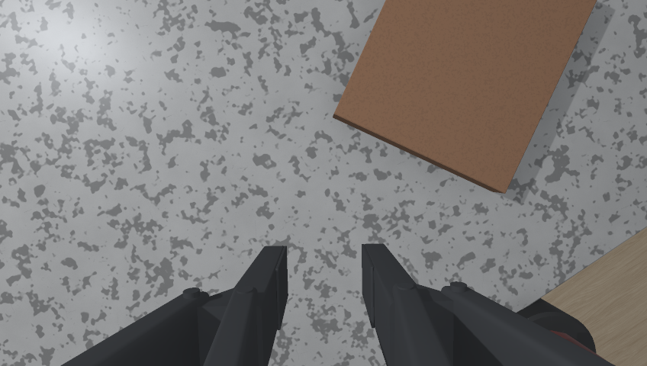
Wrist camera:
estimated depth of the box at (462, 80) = 13 inches
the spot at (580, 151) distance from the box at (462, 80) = 6 inches
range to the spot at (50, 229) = 14 inches
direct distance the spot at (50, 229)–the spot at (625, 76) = 23 inches
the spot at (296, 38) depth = 14 inches
